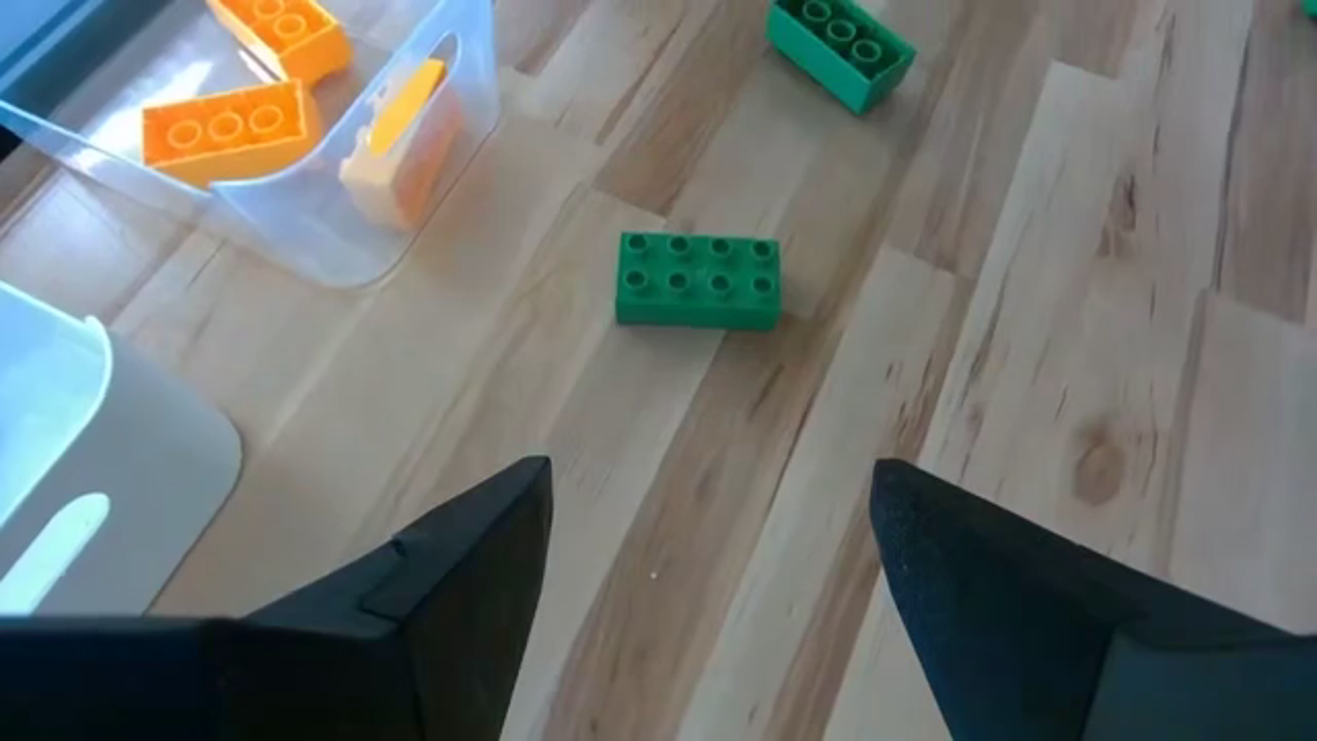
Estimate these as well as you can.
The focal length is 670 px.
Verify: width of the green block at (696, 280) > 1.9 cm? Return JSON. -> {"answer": true}
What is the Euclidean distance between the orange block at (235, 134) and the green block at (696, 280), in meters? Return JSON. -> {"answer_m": 0.198}
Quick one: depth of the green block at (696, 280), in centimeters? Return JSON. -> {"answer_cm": 26.0}
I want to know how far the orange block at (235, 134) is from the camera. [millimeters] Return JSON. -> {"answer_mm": 270}
